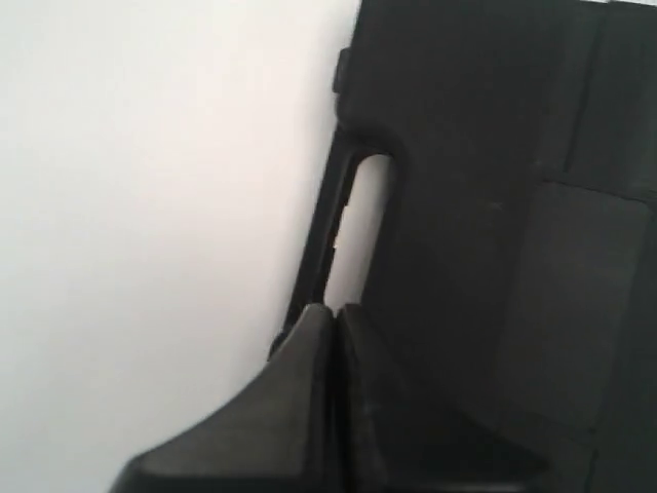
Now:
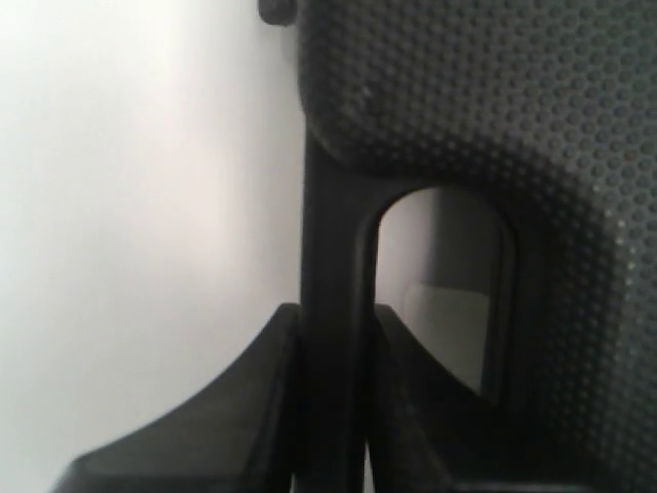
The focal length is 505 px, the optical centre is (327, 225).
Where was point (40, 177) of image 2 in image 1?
[203, 128]
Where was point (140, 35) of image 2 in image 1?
[258, 79]
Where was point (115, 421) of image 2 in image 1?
[203, 242]
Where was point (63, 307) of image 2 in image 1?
[195, 186]
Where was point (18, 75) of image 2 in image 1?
[206, 87]
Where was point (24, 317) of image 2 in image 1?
[177, 188]
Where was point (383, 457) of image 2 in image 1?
on the gripper
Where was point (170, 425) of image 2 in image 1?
on the gripper
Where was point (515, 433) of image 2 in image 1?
on the gripper
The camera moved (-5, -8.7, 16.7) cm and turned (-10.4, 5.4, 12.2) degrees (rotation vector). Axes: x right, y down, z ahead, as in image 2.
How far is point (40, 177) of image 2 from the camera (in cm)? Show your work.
In image 1: (203, 128)
Lens distortion: small
Without the rotation = (203, 128) rotated by (10.4, -5.4, -12.2) degrees = (114, 61)
Disparity in y = 61 - 177 = -116 px
Pixels from centre = 61 - 225 = -164 px
Depth = (focal length * move down - pixels from centre * move ahead) / disparity = (505 * (-8.7) - (-164) * 16.7) / (-116) = (-4393.5 - (-2738.8)) / (-116) = -1654.7 / (-116) = 14.3 cm
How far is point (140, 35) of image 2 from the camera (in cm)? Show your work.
In image 1: (258, 79)
Lens distortion: small
Without the rotation = (258, 79) rotated by (10.4, -5.4, -12.2) degrees = (160, -5)
Disparity in y = -5 - 35 = -40 px
Pixels from centre = -5 - 225 = -230 px
Depth = (focal length * move down - pixels from centre * move ahead) / disparity = (505 * (-8.7) - (-230) * 16.7) / (-40) = (-4393.5 - (-3841)) / (-40) = -552.5 / (-40) = 13.8 cm
